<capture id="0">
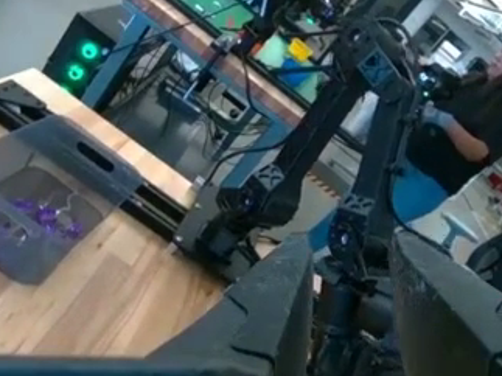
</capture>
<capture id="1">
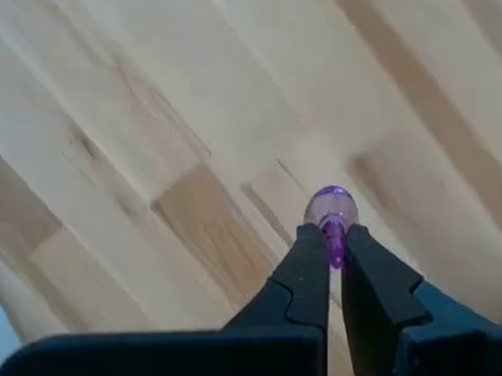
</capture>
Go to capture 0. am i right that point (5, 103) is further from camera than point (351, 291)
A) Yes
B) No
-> A
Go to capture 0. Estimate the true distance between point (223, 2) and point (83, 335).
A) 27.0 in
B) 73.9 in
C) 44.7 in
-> B
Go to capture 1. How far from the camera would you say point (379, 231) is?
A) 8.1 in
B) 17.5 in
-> A
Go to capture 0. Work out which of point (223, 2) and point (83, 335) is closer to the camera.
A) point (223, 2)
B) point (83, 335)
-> B
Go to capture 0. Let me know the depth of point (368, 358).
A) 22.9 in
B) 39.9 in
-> A
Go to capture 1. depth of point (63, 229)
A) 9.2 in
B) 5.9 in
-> A
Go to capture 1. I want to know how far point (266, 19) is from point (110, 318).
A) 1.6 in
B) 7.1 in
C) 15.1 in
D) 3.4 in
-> B
